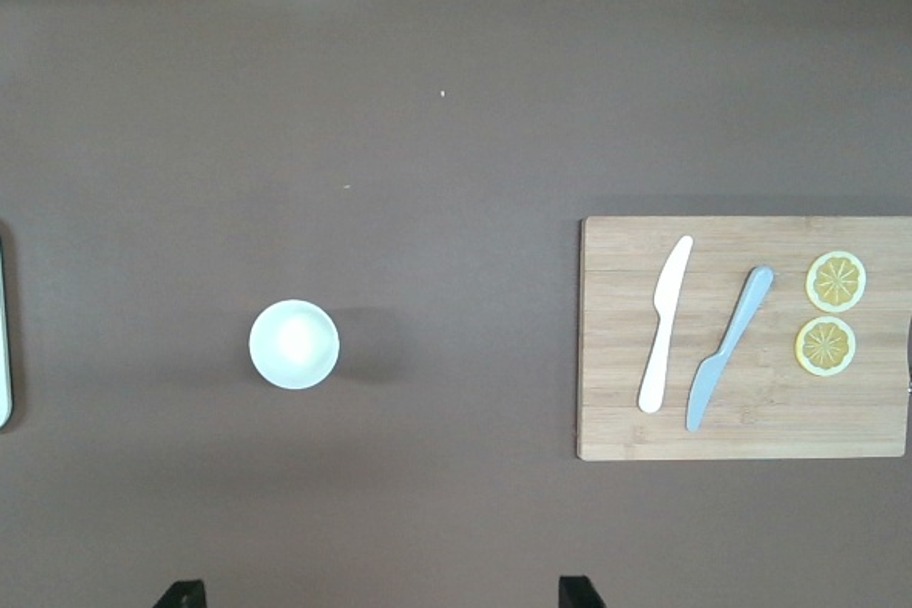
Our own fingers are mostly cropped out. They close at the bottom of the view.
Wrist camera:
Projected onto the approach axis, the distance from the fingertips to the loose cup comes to 0.35 m.
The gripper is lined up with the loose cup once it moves 0.09 m to the left and 0.04 m up.
